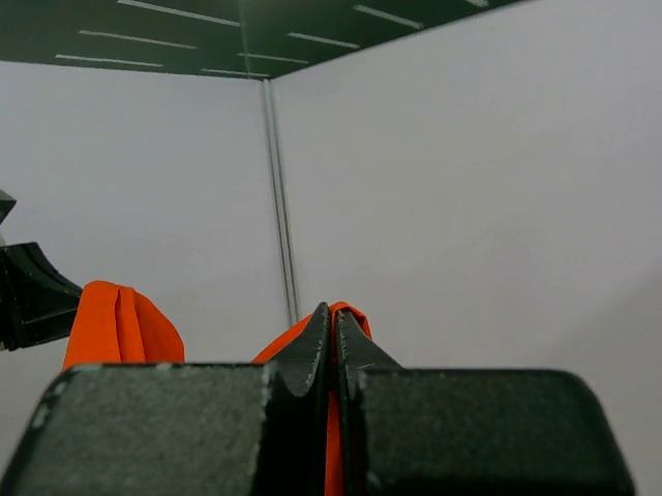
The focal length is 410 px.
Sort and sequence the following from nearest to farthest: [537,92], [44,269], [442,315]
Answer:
[44,269], [537,92], [442,315]

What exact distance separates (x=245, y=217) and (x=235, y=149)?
166mm

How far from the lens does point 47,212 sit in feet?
2.37

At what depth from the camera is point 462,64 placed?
64.1cm

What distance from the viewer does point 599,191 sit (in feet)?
1.89

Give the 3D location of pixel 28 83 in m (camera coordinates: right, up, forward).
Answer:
(-0.511, 0.265, 0.682)

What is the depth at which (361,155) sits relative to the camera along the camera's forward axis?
2.719ft

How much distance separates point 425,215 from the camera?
0.78 meters

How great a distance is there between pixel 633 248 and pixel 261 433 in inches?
27.59

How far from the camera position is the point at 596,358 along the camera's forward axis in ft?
2.15

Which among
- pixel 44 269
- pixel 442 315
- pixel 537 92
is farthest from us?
pixel 442 315

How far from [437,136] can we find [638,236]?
342mm

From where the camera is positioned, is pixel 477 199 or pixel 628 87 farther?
pixel 477 199

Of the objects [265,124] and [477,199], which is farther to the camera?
[265,124]

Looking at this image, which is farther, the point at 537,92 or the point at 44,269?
the point at 537,92

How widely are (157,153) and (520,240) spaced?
2.366ft

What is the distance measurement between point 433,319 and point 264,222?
487 millimetres

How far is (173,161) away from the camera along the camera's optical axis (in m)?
0.86

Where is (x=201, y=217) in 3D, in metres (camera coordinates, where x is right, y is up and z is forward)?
(-0.297, 0.054, 0.925)

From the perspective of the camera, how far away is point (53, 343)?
75.4cm

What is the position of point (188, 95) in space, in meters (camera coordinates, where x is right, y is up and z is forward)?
(-0.301, 0.309, 0.858)

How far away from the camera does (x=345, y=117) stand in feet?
2.70

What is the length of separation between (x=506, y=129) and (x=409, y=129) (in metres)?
0.17
